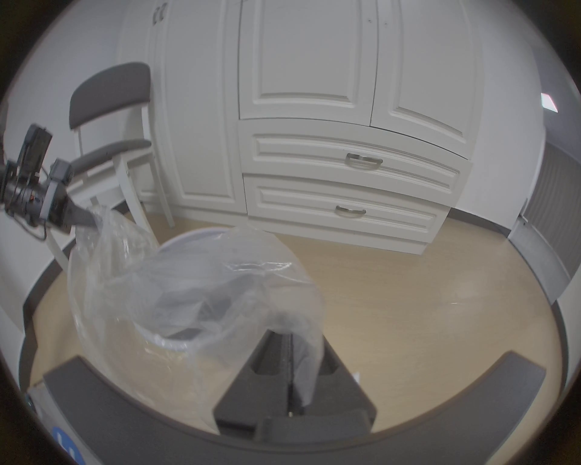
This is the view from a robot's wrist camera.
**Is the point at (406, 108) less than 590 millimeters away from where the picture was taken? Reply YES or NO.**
YES

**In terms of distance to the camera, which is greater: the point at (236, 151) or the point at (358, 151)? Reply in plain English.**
Comparing how far the point at (236, 151) and the point at (358, 151) are from the camera, the farther is the point at (236, 151).

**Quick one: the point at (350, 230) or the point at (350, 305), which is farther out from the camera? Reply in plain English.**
Looking at the point at (350, 305) and the point at (350, 230), the one further back is the point at (350, 230).

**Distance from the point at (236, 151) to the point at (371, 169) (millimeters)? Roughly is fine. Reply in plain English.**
distance from the point at (371, 169) to the point at (236, 151) is roughly 444 millimeters

